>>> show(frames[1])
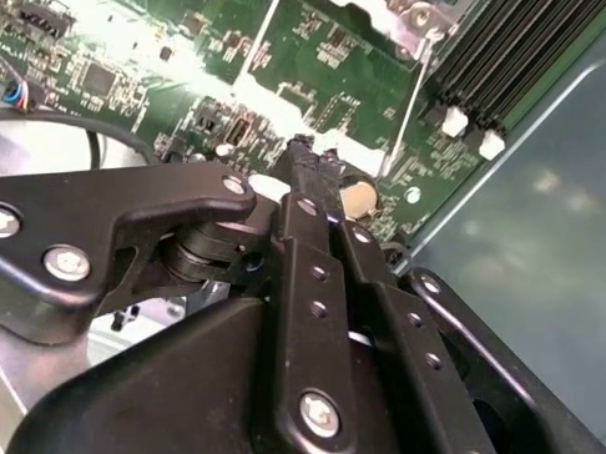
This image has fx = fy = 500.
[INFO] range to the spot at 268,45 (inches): 7.5
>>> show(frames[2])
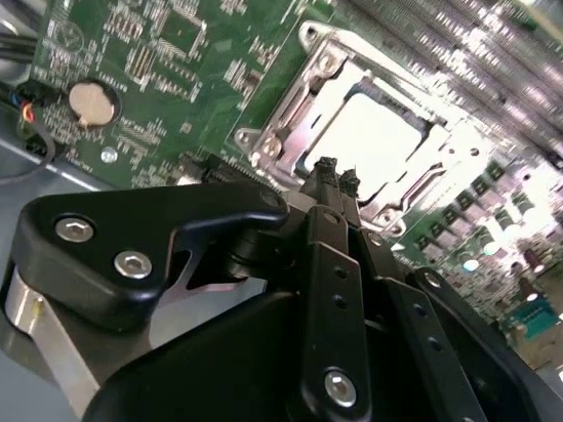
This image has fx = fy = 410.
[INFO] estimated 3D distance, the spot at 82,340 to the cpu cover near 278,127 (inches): 5.3
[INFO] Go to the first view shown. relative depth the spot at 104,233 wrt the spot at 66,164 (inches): -5.9
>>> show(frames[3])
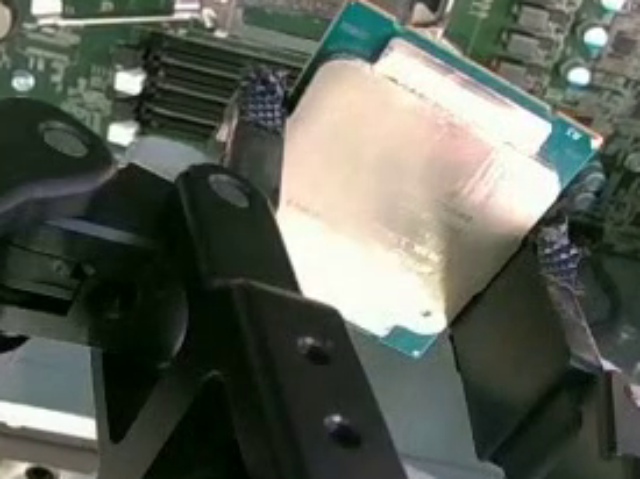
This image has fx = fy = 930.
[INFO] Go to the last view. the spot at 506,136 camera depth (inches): 5.5
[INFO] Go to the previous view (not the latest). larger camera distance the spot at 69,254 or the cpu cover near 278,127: cpu cover near 278,127
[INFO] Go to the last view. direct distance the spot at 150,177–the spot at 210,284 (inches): 1.1
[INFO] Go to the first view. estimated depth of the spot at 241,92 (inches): 7.9
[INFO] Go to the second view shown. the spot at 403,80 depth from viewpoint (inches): 6.8
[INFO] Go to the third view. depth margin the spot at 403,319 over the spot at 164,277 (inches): 2.1
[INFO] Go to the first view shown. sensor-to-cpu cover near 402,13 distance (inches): 7.2
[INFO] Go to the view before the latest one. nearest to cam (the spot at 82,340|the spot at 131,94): spot at 82,340
